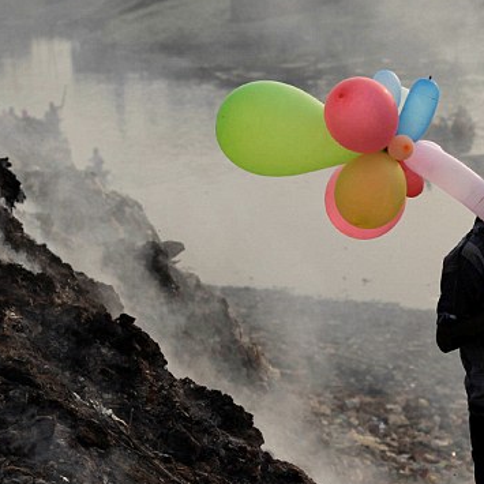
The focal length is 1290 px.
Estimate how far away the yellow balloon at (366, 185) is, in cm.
345.7
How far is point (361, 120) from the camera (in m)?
3.32
